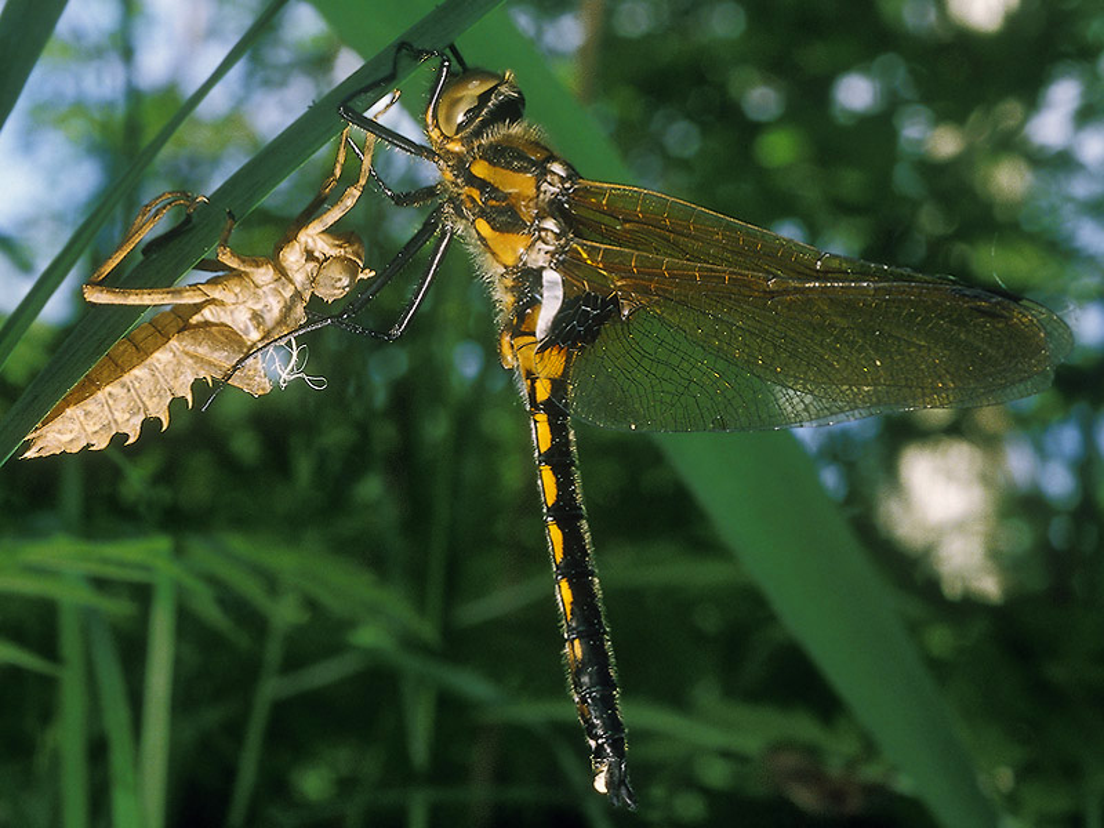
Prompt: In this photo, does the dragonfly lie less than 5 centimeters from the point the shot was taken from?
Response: no

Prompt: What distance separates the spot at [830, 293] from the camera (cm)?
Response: 11.1 centimeters

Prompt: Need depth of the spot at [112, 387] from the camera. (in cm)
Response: 8.6 centimeters

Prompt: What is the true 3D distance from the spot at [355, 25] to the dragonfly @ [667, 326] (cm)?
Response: 3.9 centimeters

